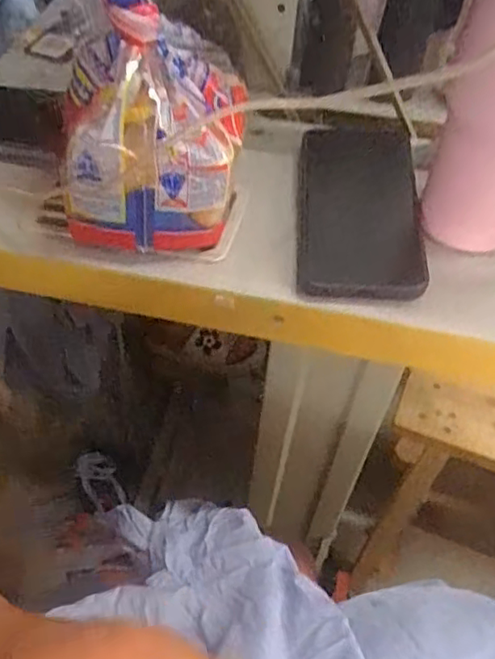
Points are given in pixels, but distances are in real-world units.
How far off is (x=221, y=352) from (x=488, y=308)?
2.480 ft

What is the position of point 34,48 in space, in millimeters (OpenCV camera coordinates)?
(-188, -239, 583)

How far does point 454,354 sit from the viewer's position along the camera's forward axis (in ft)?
1.313

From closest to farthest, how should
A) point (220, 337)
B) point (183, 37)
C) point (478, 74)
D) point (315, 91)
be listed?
point (478, 74) → point (183, 37) → point (315, 91) → point (220, 337)

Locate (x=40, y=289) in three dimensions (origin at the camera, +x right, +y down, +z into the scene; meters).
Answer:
(-0.144, -0.026, 0.432)

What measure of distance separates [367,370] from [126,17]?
13.19 inches

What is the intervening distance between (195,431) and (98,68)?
0.877m

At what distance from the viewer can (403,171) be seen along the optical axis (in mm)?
483

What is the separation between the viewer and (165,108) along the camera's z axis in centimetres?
37.6

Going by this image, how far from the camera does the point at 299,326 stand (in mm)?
414

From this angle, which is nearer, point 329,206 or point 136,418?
point 329,206

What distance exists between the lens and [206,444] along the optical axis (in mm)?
1202

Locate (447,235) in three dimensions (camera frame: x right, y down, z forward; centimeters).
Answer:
(13.1, -5.8, 44.2)

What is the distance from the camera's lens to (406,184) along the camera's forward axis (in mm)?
483

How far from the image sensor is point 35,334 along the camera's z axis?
33.92 inches

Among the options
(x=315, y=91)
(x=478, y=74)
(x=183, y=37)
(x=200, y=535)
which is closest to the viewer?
(x=478, y=74)

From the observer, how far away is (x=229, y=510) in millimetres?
492

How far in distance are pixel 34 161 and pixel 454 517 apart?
828 millimetres

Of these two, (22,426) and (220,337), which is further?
(220,337)

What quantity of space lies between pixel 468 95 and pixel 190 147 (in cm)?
15.7

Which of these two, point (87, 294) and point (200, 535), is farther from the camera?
point (200, 535)

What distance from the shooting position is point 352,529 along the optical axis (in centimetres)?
106.4

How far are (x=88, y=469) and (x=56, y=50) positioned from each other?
0.589 m
